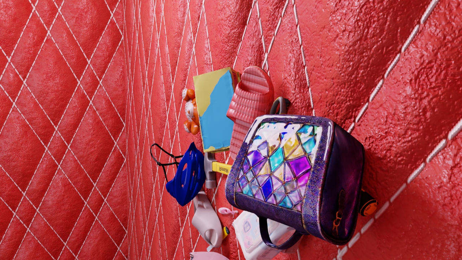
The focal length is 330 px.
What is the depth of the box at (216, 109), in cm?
92.2
